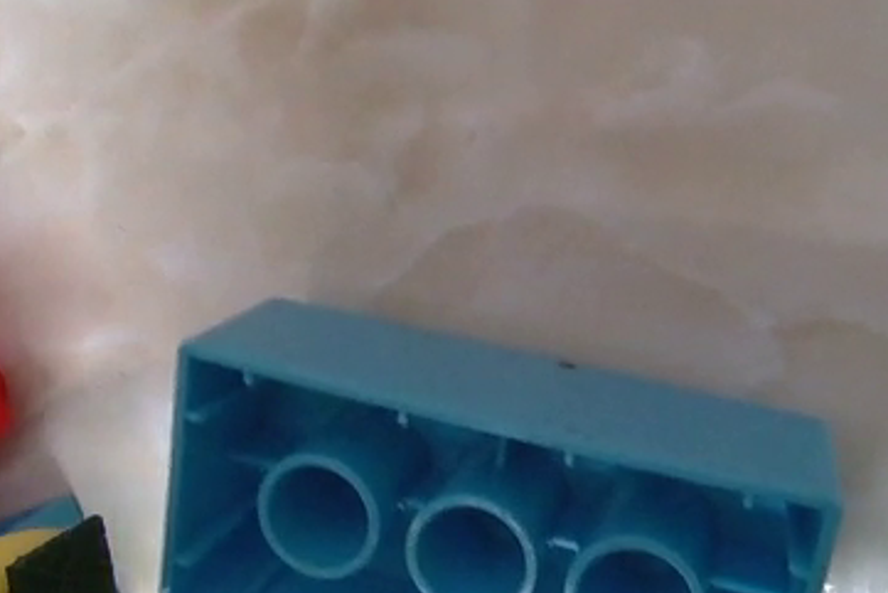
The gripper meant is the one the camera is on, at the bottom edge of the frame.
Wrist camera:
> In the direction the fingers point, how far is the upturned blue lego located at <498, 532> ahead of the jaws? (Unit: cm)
0.9 cm
